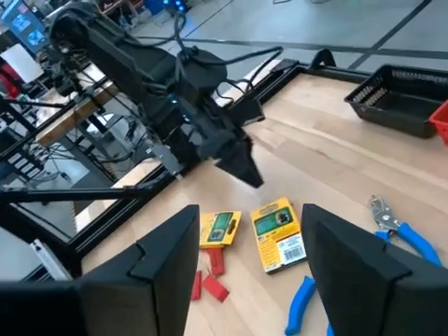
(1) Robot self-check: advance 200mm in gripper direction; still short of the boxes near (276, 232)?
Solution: Yes.
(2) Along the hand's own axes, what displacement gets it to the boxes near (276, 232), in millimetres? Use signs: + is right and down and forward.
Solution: 69, 210, 313
